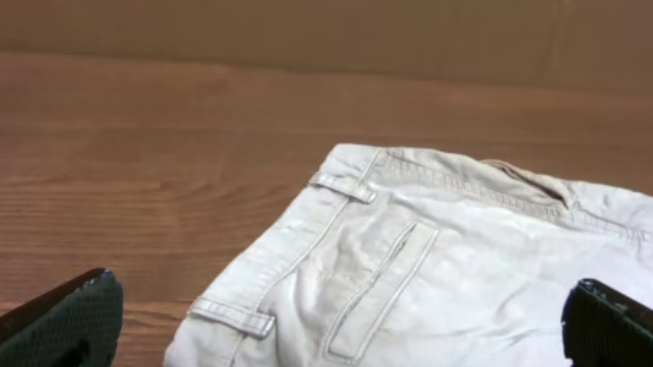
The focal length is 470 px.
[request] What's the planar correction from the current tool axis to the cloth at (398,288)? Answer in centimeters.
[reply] Right by 3.2 cm; down by 14.3 cm.
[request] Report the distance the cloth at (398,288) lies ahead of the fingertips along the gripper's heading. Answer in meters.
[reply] Approx. 0.148 m.
